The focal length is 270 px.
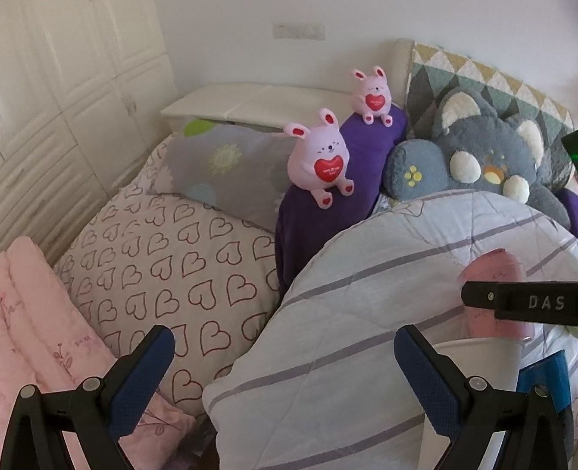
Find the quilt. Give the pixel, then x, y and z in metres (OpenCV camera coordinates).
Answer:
(332,355), at (0.031, 0.085, 0.173)

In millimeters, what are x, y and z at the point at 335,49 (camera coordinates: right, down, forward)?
(204, -797, 928)

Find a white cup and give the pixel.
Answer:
(492, 361)

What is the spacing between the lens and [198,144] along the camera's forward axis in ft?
2.96

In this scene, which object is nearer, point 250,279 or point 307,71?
point 250,279

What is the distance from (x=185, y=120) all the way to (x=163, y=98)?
21.64 inches

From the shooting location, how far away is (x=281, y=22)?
3.025 feet

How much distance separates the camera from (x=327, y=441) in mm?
134

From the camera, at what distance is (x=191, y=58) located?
1261 millimetres

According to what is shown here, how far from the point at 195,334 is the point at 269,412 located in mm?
531

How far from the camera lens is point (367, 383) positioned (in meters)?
0.16

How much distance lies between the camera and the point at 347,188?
47.6 centimetres

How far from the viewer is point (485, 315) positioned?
137mm

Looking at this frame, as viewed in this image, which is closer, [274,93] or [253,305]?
[253,305]

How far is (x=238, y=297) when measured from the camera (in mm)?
672

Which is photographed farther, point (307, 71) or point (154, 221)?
point (307, 71)

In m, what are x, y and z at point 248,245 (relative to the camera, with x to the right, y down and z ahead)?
(-0.119, 0.031, 0.777)

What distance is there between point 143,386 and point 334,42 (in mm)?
1229

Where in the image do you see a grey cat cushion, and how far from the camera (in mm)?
(491, 152), 554 mm

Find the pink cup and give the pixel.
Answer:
(491,278)

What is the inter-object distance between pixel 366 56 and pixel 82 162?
4.974 ft
